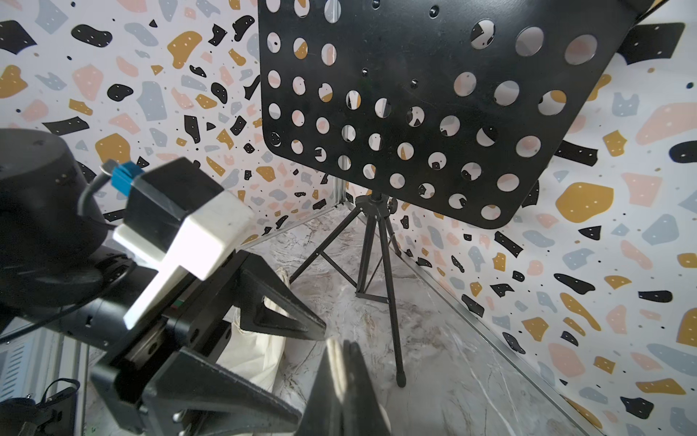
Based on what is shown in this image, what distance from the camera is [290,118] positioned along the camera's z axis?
387 millimetres

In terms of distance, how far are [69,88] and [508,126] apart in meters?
0.682

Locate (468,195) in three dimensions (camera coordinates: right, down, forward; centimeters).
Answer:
(16.6, -2.6, 32.4)

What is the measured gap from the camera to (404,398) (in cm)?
45.6

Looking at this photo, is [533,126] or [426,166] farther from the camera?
[426,166]

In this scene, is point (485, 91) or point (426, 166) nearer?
point (485, 91)

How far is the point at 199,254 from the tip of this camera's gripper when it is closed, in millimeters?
74

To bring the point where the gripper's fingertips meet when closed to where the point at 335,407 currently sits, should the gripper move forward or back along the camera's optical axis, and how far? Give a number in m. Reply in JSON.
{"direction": "back", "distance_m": 0.030}

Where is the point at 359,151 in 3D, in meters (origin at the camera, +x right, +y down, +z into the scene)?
(0.025, -0.090, 0.361)

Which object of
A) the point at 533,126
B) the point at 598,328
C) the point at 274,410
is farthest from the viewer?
the point at 598,328

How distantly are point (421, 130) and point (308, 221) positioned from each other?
57.3 cm

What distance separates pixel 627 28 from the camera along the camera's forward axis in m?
0.206

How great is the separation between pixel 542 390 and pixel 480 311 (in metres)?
0.164

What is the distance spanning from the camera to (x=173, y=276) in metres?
0.119

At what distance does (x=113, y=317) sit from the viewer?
146 mm

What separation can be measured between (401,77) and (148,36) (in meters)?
0.477

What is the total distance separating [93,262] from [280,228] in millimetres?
691

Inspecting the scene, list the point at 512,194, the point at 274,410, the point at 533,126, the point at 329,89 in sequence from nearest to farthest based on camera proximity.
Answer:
the point at 274,410, the point at 533,126, the point at 512,194, the point at 329,89

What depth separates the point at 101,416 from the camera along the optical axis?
42.5 cm

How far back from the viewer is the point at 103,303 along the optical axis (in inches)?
5.82

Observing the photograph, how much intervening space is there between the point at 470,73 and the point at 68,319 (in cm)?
38.4

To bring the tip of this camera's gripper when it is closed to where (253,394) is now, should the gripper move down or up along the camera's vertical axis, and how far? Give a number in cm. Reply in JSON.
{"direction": "down", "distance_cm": 3.7}

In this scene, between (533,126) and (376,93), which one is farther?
(376,93)

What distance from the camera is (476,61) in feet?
0.850

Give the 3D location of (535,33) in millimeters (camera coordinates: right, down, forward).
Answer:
(183, -162, 231)

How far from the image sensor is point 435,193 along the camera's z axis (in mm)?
343

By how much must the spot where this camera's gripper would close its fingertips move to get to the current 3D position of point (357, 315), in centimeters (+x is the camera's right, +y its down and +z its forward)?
(3.3, 16.6, 47.6)
